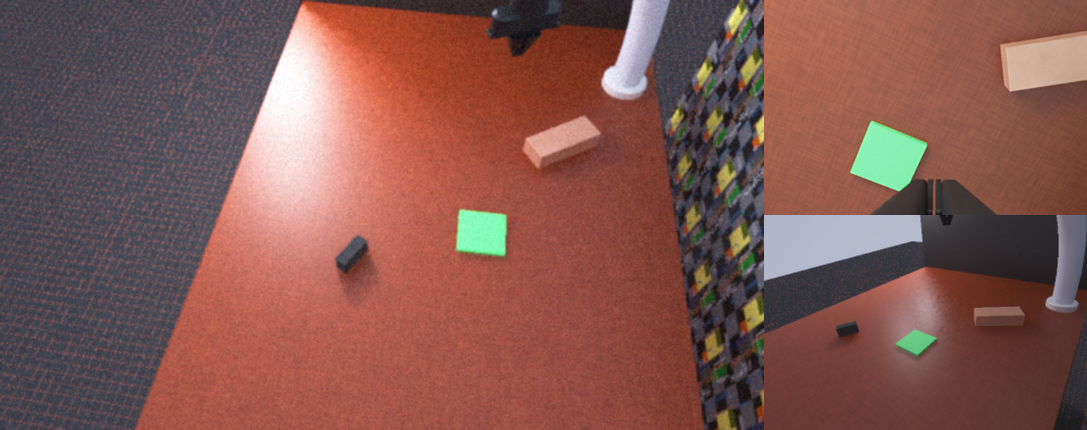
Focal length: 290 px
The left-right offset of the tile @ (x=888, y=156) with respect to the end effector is 2.7 in left.
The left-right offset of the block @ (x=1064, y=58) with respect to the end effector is 6.0 in right.
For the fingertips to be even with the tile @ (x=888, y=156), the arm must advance 10.9 in.
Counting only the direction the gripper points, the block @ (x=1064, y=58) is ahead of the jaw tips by 9.7 in.
